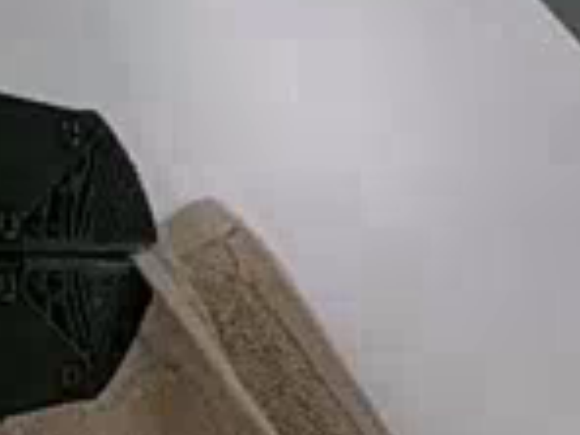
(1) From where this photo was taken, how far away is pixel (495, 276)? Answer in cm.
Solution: About 28.7 centimeters.
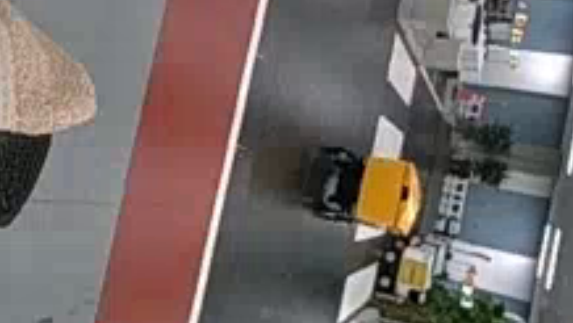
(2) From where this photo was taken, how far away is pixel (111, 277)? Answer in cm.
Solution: About 224.1 centimeters.
